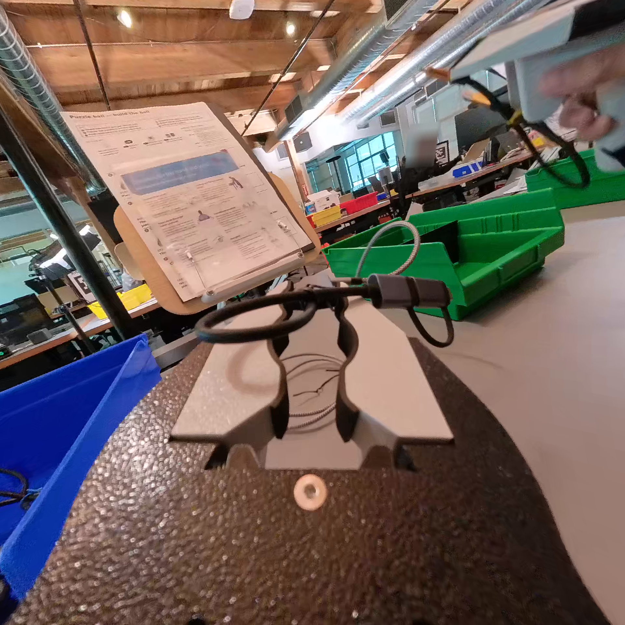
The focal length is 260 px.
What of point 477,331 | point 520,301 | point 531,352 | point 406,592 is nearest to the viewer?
point 406,592

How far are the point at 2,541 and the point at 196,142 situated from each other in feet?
2.13

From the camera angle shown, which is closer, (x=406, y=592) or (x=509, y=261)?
(x=406, y=592)

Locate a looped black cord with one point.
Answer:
(257, 321)

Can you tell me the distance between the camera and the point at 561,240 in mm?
349

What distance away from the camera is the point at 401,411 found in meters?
0.07

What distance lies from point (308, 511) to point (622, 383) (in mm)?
254

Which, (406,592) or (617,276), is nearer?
(406,592)

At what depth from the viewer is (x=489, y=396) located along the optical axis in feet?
0.68

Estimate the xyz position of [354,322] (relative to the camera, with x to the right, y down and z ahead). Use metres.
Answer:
(0.016, 0.004, 0.102)

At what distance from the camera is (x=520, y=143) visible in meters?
3.85

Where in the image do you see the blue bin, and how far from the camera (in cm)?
(67, 406), 31.4 cm

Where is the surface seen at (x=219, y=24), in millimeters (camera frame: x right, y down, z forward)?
(-1220, -3776, 3443)

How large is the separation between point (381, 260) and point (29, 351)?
1741 millimetres

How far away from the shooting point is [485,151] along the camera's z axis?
3.70 meters

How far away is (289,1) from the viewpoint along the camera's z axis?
9.767ft

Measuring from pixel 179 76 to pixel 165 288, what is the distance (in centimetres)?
471.7

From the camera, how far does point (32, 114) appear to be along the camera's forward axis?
3208 mm

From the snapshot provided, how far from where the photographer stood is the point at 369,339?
0.09 m
